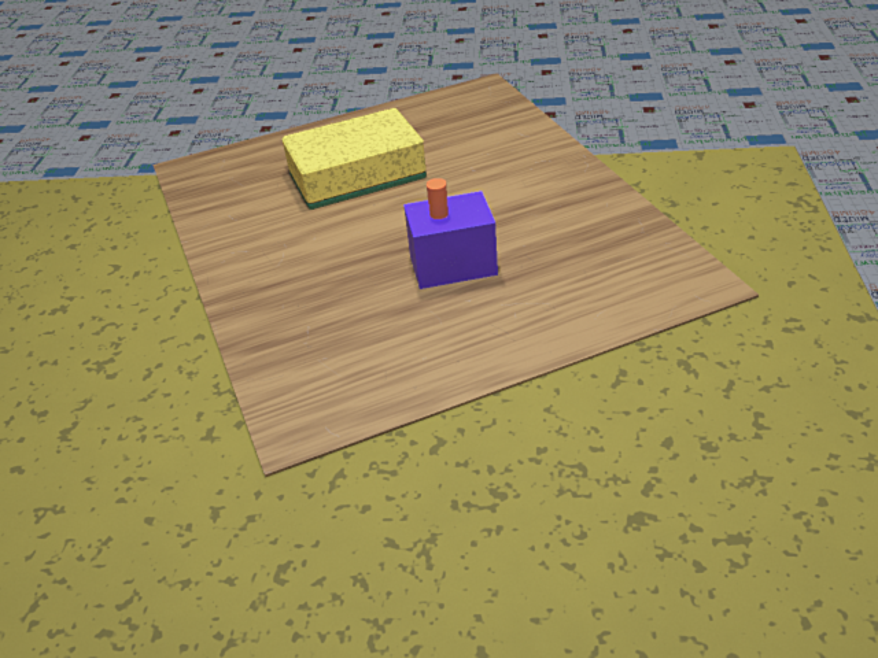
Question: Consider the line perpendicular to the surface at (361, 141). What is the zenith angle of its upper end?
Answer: 0 degrees

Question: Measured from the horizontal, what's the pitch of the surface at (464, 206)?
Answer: 0 degrees

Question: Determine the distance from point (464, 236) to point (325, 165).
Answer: 167 mm

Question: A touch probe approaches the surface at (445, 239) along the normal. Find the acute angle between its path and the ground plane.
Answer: 1 degree

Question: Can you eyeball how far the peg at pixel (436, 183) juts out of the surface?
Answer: 26 mm

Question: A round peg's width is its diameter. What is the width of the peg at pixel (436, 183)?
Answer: 14 mm

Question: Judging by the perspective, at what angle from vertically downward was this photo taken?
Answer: 49 degrees

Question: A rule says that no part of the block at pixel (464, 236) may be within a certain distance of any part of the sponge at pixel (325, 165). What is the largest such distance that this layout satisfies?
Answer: 103 mm

